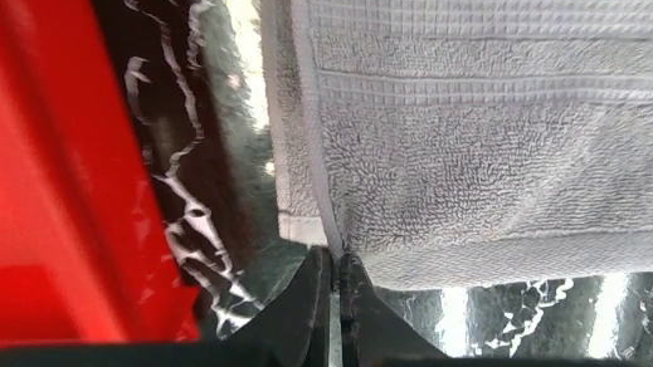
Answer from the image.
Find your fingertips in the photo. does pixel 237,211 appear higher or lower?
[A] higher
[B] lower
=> [A]
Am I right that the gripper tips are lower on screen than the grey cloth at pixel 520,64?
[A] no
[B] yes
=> [B]
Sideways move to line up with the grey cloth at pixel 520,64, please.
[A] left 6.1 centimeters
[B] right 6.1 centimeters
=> [B]
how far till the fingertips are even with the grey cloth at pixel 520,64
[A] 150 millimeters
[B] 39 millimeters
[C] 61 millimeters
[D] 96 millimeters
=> [C]
